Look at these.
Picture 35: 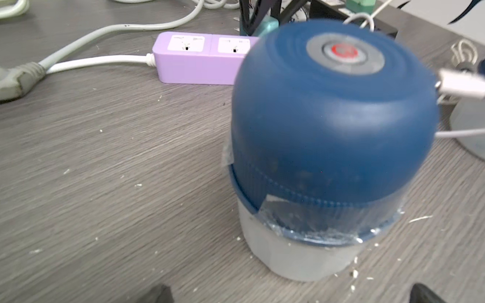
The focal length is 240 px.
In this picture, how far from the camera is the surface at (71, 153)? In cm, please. 21.2
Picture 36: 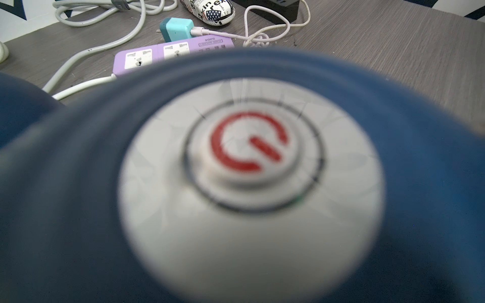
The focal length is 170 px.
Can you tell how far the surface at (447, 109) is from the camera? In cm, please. 21.5
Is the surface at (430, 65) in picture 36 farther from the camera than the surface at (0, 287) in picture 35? yes
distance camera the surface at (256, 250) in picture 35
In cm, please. 14.0
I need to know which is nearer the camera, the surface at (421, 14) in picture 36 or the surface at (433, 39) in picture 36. surface at (433, 39) in picture 36
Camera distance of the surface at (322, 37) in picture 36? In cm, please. 30.2
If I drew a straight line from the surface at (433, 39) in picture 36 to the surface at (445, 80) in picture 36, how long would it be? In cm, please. 11.3
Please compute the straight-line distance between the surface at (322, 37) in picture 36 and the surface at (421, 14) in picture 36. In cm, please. 23.7
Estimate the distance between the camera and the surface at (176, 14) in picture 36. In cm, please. 34.6
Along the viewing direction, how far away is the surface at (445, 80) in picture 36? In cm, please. 24.3
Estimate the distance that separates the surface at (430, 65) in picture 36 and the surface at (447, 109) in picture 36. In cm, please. 9.0
